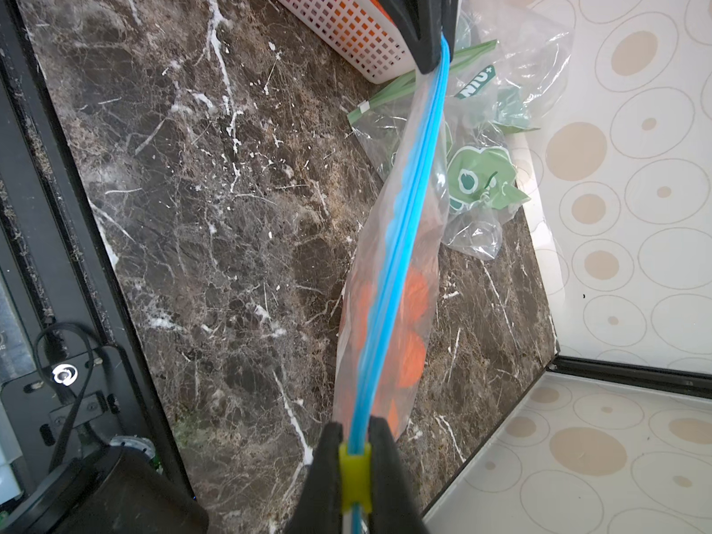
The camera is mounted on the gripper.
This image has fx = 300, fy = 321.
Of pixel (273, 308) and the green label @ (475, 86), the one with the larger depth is the green label @ (475, 86).
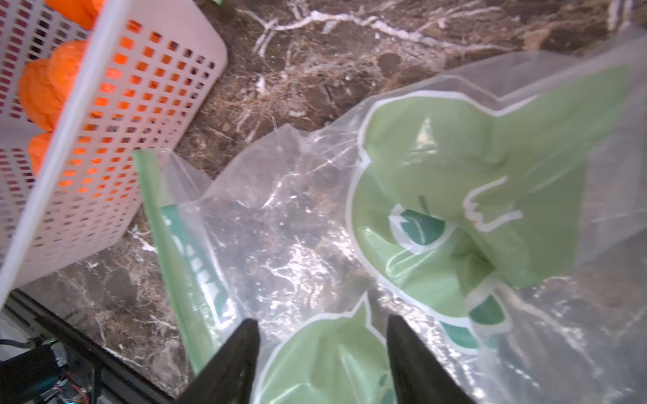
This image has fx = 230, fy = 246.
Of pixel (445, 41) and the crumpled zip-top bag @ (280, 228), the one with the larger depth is the crumpled zip-top bag @ (280, 228).
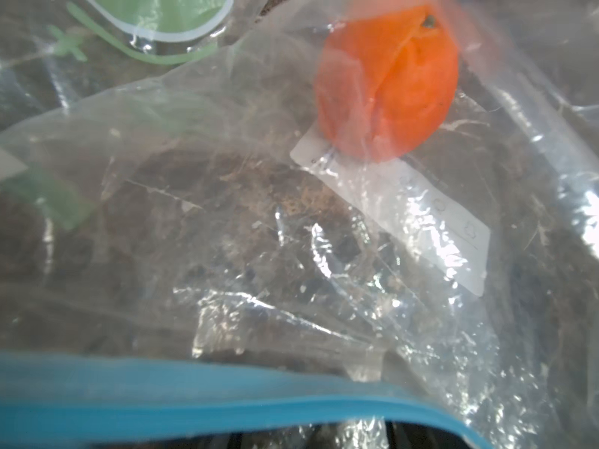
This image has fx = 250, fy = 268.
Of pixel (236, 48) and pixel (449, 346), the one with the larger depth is pixel (236, 48).
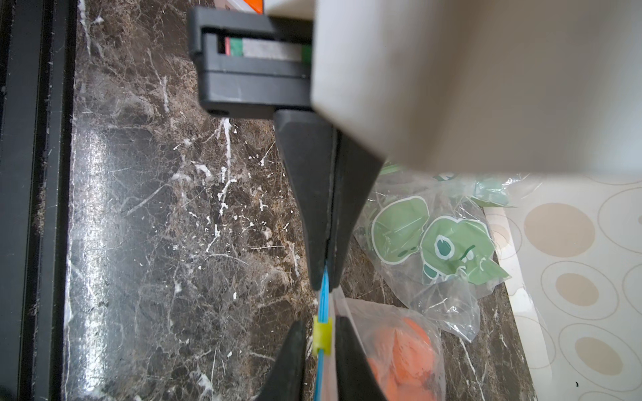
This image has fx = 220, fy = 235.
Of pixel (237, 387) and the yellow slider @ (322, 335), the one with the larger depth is pixel (237, 387).
